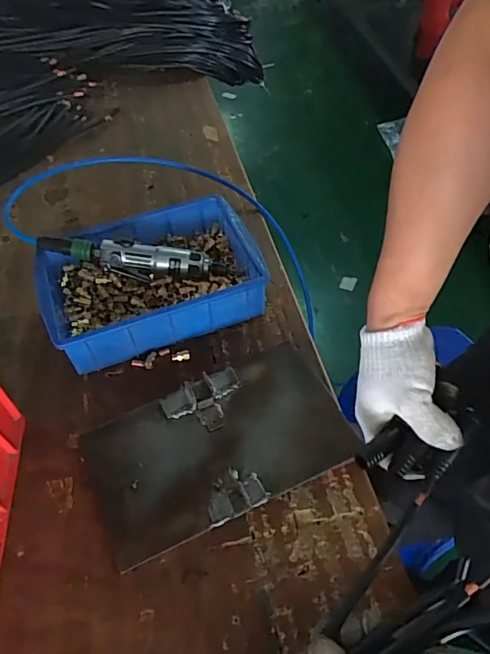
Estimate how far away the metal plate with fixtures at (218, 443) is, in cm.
58.8
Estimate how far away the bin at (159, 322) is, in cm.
71.0
